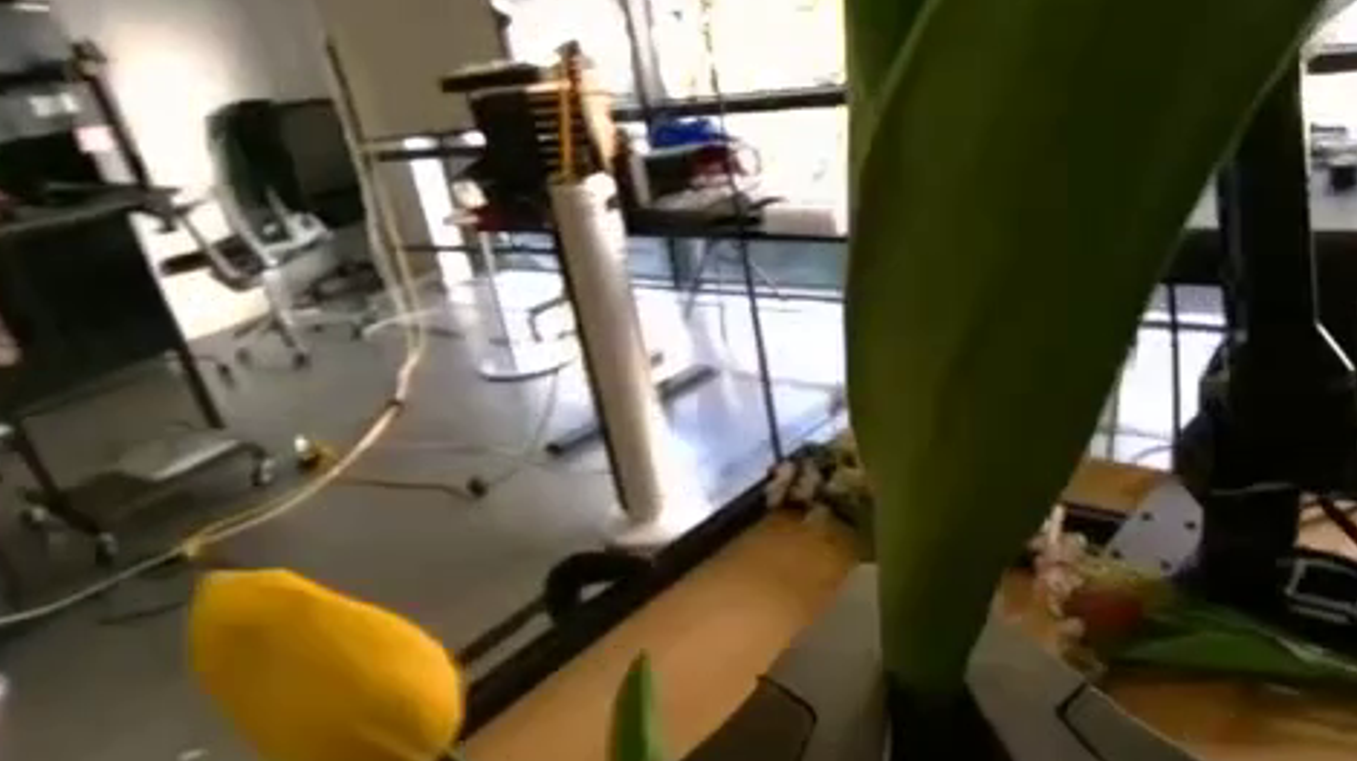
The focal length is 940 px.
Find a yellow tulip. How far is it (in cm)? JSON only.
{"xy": [331, 678], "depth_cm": 15.5}
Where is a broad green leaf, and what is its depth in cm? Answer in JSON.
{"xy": [1057, 99], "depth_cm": 6.2}
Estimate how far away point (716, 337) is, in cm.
413.4
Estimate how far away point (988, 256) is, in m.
0.07
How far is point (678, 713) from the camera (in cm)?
59.5
